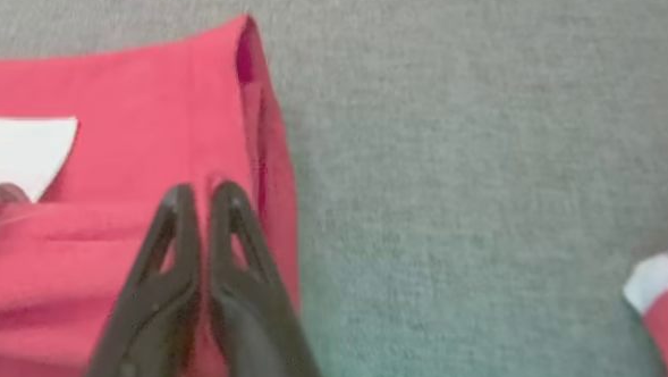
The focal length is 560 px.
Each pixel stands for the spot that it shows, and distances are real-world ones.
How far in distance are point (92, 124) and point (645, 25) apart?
16.5 centimetres

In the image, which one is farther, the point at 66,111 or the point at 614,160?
the point at 614,160

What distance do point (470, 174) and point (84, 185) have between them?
101 mm

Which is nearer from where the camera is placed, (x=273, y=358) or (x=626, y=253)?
(x=273, y=358)

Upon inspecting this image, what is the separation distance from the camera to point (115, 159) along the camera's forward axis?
132mm

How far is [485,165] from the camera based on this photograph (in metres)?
0.16

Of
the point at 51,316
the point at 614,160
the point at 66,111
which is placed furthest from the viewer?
the point at 614,160

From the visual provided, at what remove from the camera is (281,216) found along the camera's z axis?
0.14 meters

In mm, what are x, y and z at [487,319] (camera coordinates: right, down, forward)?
(34, 30, 144)

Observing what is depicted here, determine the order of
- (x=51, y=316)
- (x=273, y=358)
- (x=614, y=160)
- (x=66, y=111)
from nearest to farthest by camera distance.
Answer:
(x=273, y=358) < (x=51, y=316) < (x=66, y=111) < (x=614, y=160)

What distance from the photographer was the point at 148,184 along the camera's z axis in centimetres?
12.7

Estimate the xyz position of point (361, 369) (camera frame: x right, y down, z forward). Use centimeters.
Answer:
(0.6, 4.2, 13.7)

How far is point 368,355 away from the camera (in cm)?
13.9

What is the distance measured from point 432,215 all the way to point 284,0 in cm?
8.8

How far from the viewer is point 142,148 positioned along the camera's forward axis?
0.13 metres

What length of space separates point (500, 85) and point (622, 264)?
2.19 inches

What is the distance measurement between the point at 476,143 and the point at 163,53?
89mm

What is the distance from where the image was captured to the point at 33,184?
0.13 metres

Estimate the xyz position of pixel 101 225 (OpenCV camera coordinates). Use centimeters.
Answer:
(-4.9, 0.8, 11.3)

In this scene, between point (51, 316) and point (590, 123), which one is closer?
point (51, 316)

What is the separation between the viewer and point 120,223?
0.11m

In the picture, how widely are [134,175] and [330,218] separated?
0.174ft

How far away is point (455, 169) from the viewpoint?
6.32 inches
